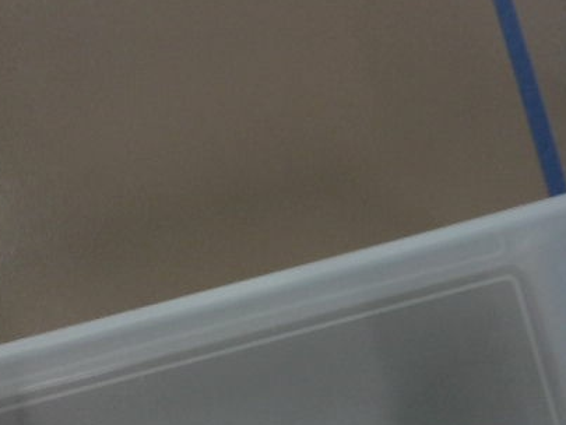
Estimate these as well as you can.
(1) Looking at this photo, what's the depth of point (x=410, y=172)?
(1) 38 cm
(2) 69 cm
(3) 21 cm
Solution: 1
(2) distance point (x=520, y=120) and point (x=116, y=263)
(1) 15 cm
(2) 25 cm
Solution: 2
(3) Can you tell if point (x=461, y=151) is more than 50 cm away from the camera?
(1) Yes
(2) No
Solution: 2
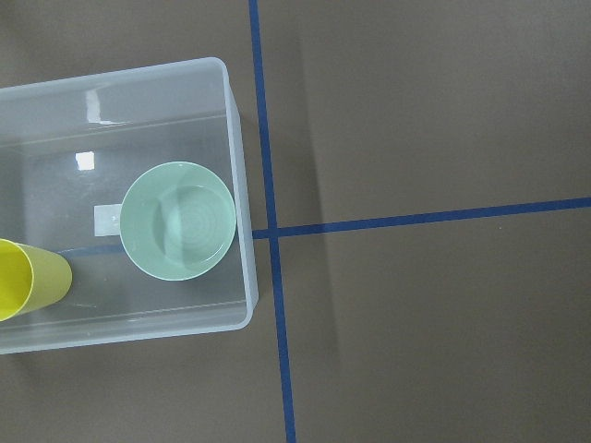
(4) Looking at this photo, what's the depth of the box located at (x=241, y=176)?
(1) 60 cm
(2) 42 cm
Solution: 2
(5) distance the box located at (x=241, y=176) and point (x=74, y=16)
(1) 20 cm
(2) 30 cm
Solution: 2
(6) Can you tell if the yellow cup located at (x=25, y=276) is more than 110 cm away from the camera?
(1) No
(2) Yes
Solution: 1
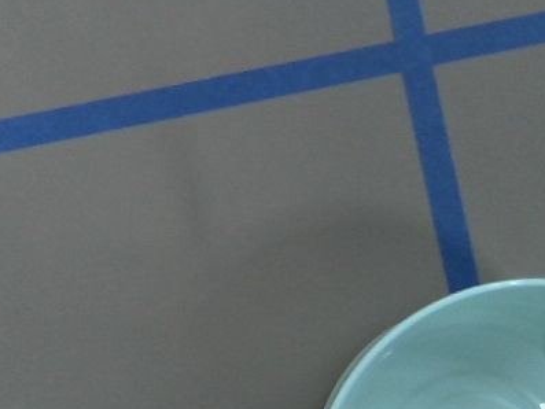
(7) Looking at this photo, what's the depth of point (x=450, y=139)?
(1) 20 cm
(2) 13 cm
Solution: 1
(8) distance point (x=179, y=231) and point (x=271, y=170)
(1) 10 cm
(2) 3 cm
(3) 6 cm
Solution: 2
(9) Can you tell if point (x=490, y=312) is more than 50 cm away from the camera?
(1) Yes
(2) No
Solution: 2
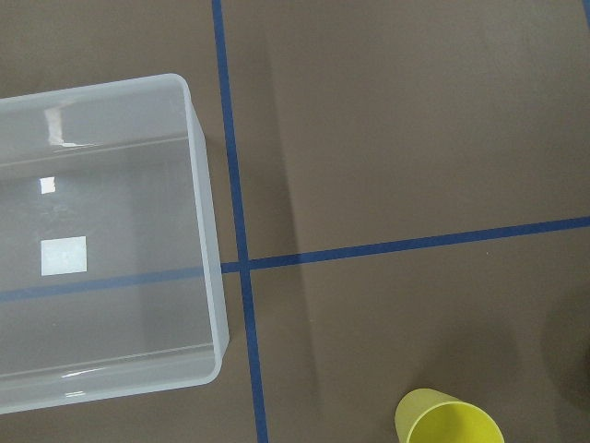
(10) Looking at this photo, what's the depth of point (x=29, y=65)?
(1) 24 cm
(2) 7 cm
(3) 45 cm
(4) 13 cm
Solution: 3
(11) distance point (x=89, y=413) and point (x=183, y=212)
(1) 11 cm
(2) 21 cm
(3) 6 cm
(4) 3 cm
Solution: 2
(12) Can you tell if point (x=388, y=336) is more than 29 cm away from the camera?
(1) Yes
(2) No
Solution: 1
